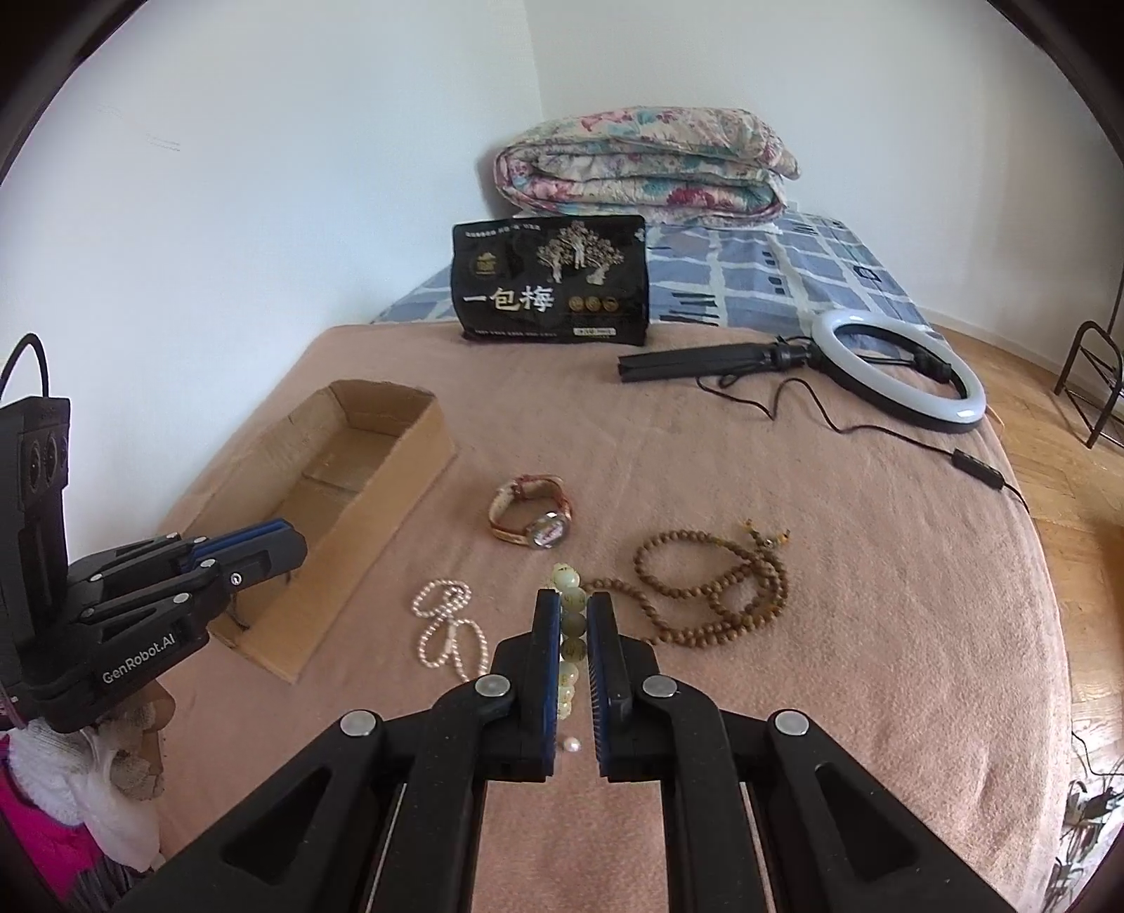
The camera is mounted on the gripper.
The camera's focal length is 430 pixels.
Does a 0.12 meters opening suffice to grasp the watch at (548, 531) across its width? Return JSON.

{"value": true}

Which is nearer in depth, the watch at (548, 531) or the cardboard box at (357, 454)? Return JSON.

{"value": "watch"}

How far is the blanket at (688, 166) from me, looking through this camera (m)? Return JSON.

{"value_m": 0.778}

